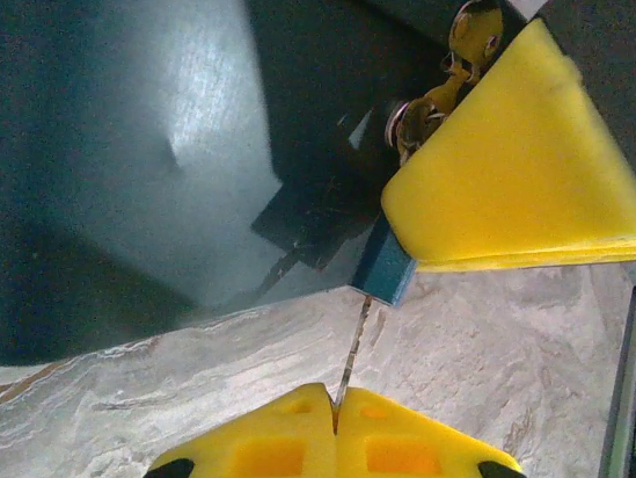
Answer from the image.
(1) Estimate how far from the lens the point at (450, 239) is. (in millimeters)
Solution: 67
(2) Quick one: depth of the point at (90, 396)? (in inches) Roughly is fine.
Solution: 6
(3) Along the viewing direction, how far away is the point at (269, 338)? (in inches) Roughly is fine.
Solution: 8
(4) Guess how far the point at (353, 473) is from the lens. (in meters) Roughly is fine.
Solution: 0.06
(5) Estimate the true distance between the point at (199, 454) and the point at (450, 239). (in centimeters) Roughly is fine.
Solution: 5
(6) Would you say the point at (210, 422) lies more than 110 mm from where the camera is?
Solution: yes
